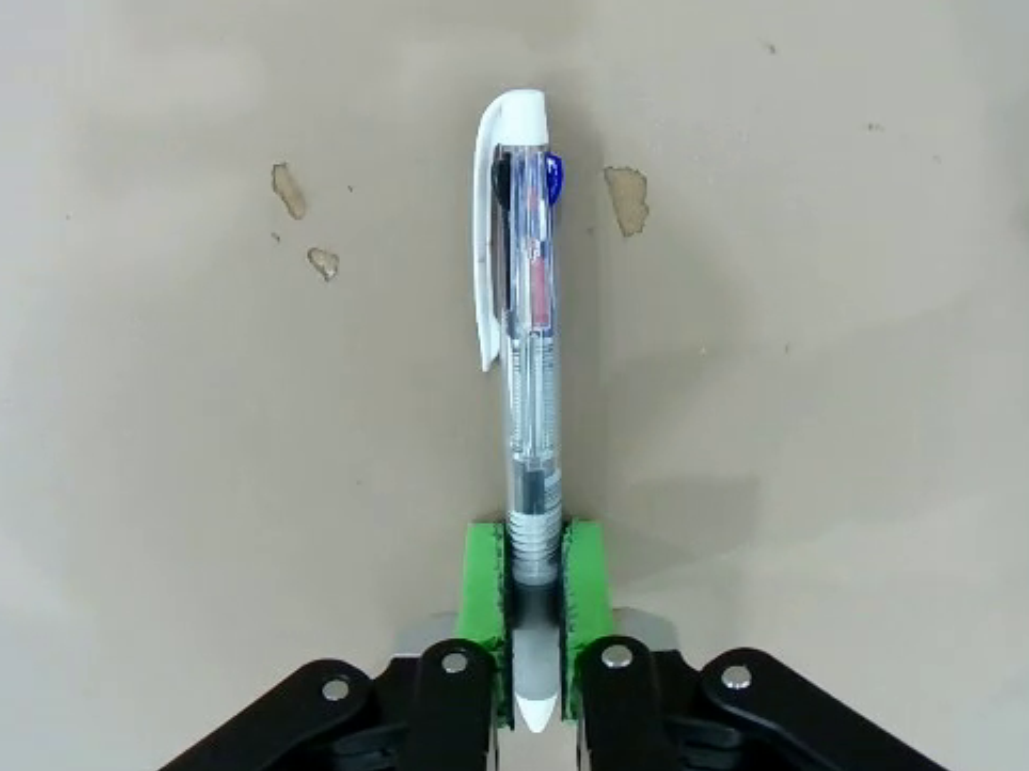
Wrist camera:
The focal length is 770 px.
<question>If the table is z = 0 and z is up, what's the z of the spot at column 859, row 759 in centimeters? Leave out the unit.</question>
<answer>7</answer>
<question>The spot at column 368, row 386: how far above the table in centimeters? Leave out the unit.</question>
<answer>0</answer>
